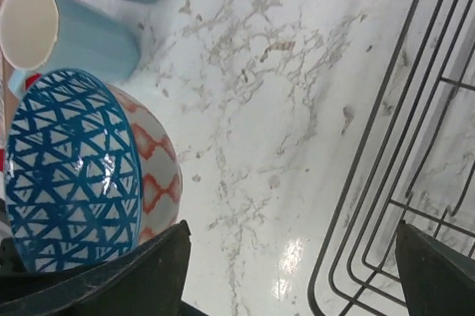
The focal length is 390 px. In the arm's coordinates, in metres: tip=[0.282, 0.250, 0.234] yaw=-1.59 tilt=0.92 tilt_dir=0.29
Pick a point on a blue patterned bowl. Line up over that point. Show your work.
Blue patterned bowl: at (73, 165)
Spot straight below the gripper: (382, 199)
Error right in the image: about -0.156 m
Error up in the image: about 0.029 m
Image right, in the arm's axes = (cos(yaw), sin(yaw)) = (cos(-1.59), sin(-1.59)) = (-0.019, -1.000)
Image up, in the arm's axes = (-sin(yaw), cos(yaw)) = (1.000, -0.019)
Move = error right * image right + error up * image up = -0.156 * (-0.019, -1.000) + 0.029 * (1.000, -0.019) = (0.032, 0.155) m
Target = tip + move = (0.282, 0.250) + (0.032, 0.155) = (0.314, 0.405) m
Distance to move = sqrt(0.032^2 + 0.155^2) = 0.158 m
Lined up before moving (within 0.02 m)? 0.158 >= 0.02, so no
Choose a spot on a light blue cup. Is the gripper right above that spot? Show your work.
Light blue cup: at (60, 28)
Spot straight below the gripper: (382, 199)
Error right in the image: about -0.262 m
Error up in the image: about 0.155 m
Image right, in the arm's axes = (cos(yaw), sin(yaw)) = (cos(-1.59), sin(-1.59)) = (-0.019, -1.000)
Image up, in the arm's axes = (-sin(yaw), cos(yaw)) = (1.000, -0.019)
Move = error right * image right + error up * image up = -0.262 * (-0.019, -1.000) + 0.155 * (1.000, -0.019) = (0.160, 0.259) m
Target = tip + move = (0.282, 0.250) + (0.160, 0.259) = (0.442, 0.509) m
Distance to move = sqrt(0.160^2 + 0.259^2) = 0.304 m
Lined up (within 0.02 m)? 0.304 >= 0.02, so no
